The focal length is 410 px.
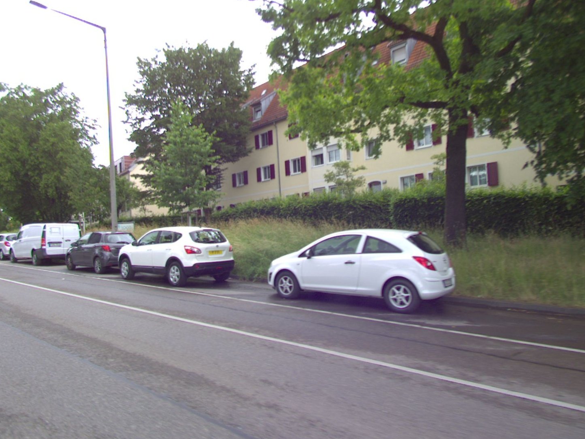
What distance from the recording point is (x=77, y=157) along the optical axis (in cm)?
3350

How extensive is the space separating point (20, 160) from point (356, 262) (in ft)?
105

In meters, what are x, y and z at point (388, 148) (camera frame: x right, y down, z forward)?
(6.36, -4.55, 27.54)

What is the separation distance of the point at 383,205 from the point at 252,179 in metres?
16.8

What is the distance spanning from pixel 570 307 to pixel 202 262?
7.82 meters

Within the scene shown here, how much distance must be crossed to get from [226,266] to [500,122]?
8.41 meters

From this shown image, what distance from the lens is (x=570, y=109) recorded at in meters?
8.33

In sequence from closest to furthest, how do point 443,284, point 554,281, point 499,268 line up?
point 443,284
point 554,281
point 499,268

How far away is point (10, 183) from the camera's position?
29.6m

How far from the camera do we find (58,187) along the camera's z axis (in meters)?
29.7

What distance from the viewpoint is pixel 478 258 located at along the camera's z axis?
1029 centimetres

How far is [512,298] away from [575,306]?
989 mm

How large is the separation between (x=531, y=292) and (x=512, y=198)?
10.2 meters

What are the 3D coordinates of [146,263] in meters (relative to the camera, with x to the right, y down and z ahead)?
(-4.22, 1.23, 11.42)

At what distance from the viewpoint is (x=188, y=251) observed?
10.3m

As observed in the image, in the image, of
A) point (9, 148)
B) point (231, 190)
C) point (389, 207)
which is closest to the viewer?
point (389, 207)

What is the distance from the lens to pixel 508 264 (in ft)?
29.3

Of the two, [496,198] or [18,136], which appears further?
[18,136]

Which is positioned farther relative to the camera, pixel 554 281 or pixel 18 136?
pixel 18 136

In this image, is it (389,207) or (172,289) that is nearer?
(172,289)

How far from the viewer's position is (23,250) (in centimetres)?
1842

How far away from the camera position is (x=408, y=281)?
7.16 m

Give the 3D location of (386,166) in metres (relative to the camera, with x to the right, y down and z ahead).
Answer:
(6.26, -3.47, 27.69)
